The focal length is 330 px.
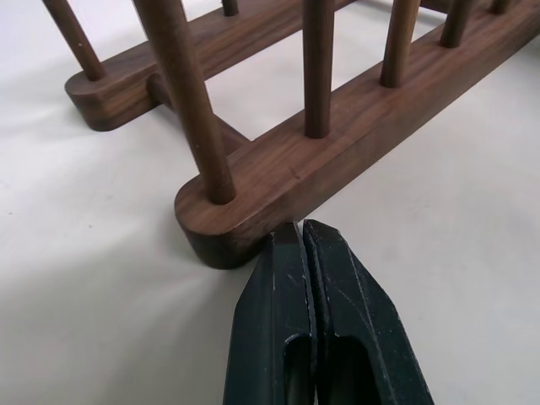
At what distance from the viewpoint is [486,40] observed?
0.135 meters

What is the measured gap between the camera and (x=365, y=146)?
4.28 inches

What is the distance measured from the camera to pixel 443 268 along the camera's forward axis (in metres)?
0.094

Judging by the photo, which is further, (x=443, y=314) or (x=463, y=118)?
(x=463, y=118)

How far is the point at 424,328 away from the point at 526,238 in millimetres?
46

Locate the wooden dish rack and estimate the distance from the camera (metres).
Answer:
[354,143], 0.103 metres

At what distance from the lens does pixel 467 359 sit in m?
0.081

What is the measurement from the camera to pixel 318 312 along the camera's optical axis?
6.4 cm

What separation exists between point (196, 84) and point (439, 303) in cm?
8.2

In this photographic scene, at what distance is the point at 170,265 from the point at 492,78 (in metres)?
0.157

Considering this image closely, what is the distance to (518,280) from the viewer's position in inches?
3.62

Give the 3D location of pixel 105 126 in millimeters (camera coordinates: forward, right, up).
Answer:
(151, -75, 35)

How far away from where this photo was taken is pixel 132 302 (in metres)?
0.096

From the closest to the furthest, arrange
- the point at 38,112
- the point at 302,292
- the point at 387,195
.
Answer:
1. the point at 302,292
2. the point at 387,195
3. the point at 38,112

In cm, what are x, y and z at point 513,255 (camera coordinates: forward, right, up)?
(9.6, 7.1, -1.5)

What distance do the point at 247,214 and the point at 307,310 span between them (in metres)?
0.033

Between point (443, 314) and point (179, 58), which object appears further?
point (443, 314)

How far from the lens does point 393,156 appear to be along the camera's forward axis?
0.122m
